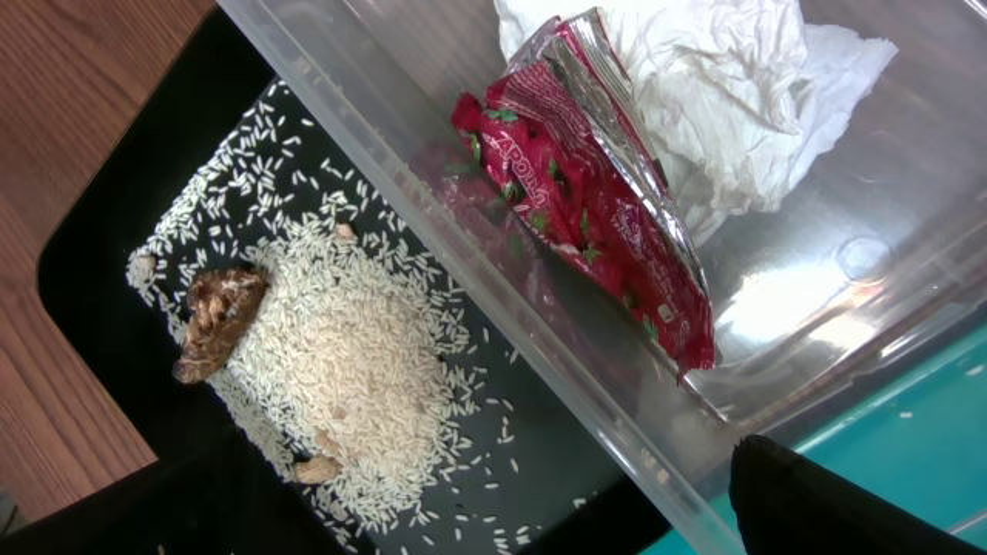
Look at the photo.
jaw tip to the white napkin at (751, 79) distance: 14.8 centimeters
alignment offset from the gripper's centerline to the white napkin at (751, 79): right 8.5 centimeters, up 5.9 centimeters
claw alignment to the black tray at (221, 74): left 12.5 centimeters, up 5.6 centimeters
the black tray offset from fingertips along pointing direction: 17.4 centimeters
